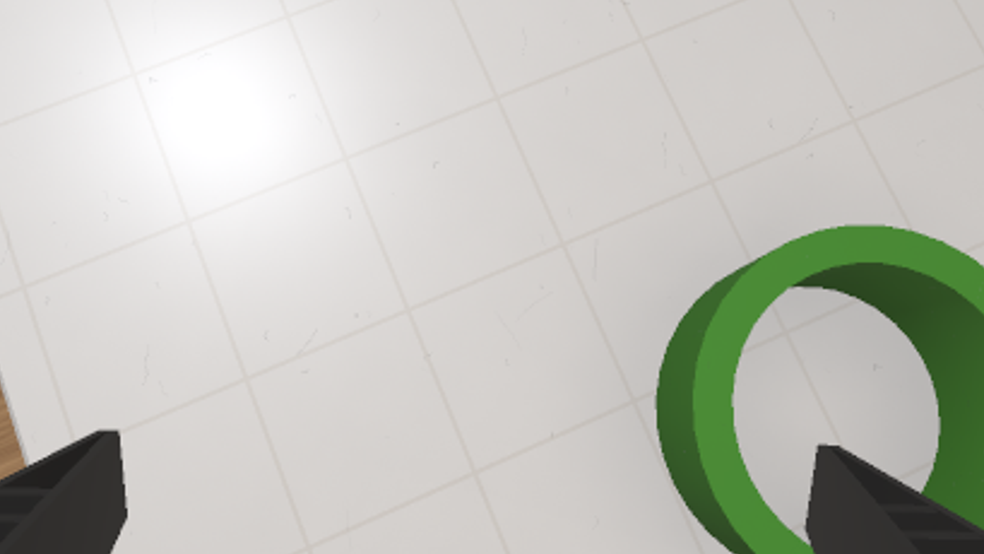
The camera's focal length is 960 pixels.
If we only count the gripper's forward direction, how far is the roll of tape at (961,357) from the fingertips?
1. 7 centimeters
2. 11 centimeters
2
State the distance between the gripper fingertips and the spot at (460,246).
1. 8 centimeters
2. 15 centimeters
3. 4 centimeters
2
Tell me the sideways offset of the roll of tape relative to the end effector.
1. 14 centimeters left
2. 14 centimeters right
2
